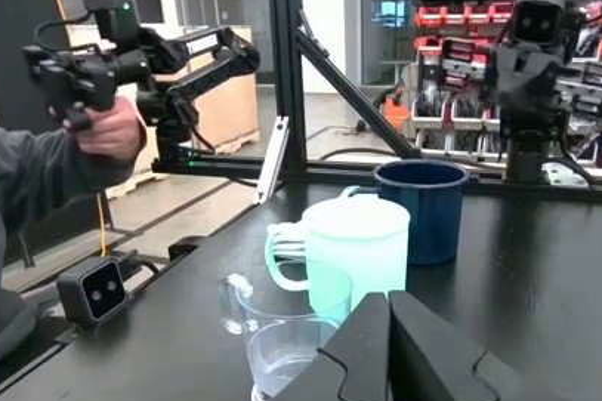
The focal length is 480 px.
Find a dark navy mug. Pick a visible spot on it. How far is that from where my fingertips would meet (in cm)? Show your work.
Where the fingertips would meet: at (385, 310), depth ≈ 10.9 cm
Dark navy mug: at (435, 201), depth ≈ 47.3 cm
Ahead = object depth − fingertip depth = 47.3 − 10.9 = 36.4 cm
Right of the fingertips ≈ 8.4 cm
Down from the fingertips ≈ -4.5 cm
Total distance = √(ahead² + right² + down²) = √(36.4² + 8.4² + (-4.5)²) = 37.6 cm
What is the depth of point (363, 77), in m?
4.617
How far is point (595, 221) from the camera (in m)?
0.599
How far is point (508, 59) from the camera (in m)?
0.489
